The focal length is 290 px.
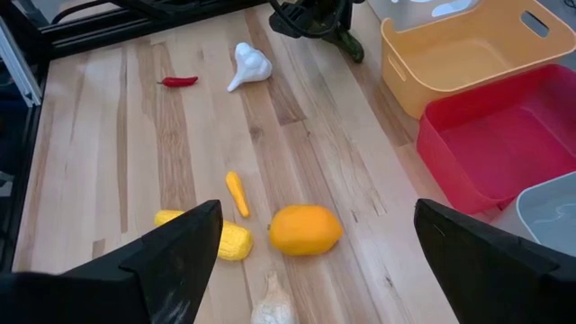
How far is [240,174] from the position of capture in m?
0.385

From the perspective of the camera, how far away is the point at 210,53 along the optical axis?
0.504m

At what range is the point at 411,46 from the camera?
43.3 cm

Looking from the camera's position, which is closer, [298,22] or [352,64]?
[298,22]

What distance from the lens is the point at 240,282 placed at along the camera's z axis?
1.047 feet

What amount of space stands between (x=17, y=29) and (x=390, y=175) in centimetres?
62.9

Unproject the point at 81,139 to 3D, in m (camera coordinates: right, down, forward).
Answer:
(-0.318, -0.036, 0.437)

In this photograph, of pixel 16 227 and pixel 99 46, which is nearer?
pixel 16 227

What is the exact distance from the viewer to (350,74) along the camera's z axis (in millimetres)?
450

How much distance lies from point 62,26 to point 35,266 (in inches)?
17.43

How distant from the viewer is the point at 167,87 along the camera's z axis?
474 mm

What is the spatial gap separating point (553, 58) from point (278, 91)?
0.336m

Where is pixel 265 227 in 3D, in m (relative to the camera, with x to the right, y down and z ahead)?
(-0.030, 0.075, 0.347)

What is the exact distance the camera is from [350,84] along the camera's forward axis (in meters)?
0.440

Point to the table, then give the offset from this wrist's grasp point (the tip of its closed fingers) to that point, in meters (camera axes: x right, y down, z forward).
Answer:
[315, 117], offset (0.023, -0.084, 0.308)

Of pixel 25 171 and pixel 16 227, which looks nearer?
pixel 16 227

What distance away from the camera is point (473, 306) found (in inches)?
3.03

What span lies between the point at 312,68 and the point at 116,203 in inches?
13.48
